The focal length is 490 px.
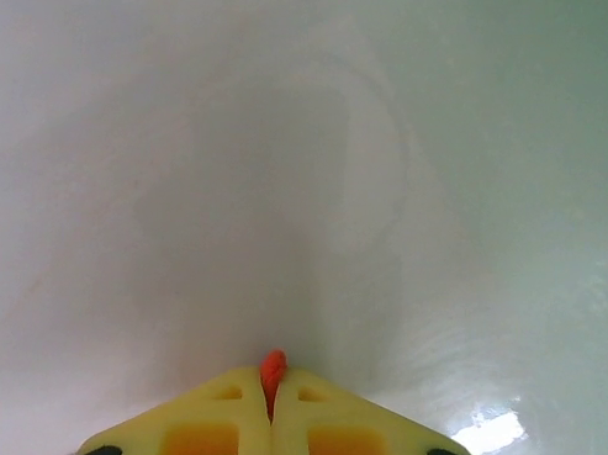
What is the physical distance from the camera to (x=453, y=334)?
0.323ft

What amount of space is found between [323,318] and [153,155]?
4.5 centimetres

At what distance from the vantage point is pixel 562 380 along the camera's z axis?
0.10m

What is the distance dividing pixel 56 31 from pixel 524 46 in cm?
8.5

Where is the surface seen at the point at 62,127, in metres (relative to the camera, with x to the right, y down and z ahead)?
(-0.045, -0.018, 0.086)

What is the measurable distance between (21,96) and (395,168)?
0.07 meters

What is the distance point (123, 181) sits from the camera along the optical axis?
8.8 centimetres

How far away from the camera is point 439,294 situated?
0.317 ft

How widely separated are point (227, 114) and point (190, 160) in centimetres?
1.1

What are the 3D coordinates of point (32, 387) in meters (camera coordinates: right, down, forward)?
(-0.055, 0.032, 0.093)

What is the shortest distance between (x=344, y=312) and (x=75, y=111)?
6.3 cm

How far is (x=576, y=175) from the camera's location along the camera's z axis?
3.74 inches

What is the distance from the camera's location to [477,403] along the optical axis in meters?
0.10

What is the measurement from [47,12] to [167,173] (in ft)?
0.12

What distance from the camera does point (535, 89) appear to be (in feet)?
0.30

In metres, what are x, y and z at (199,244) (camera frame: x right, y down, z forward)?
(-0.020, 0.003, 0.091)

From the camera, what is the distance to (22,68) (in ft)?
0.27

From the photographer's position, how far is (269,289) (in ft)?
0.31
